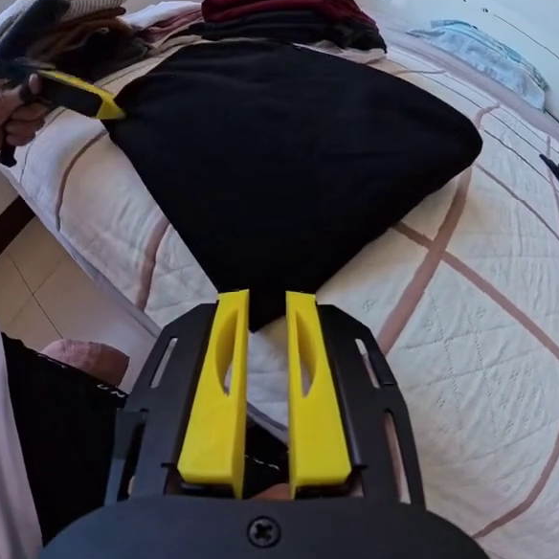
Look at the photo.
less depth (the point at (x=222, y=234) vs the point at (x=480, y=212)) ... the point at (x=222, y=234)
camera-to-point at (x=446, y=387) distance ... 5.2 in
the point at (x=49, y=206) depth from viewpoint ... 9.5 in
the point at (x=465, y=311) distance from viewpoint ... 6.0 in
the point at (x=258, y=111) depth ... 8.1 in
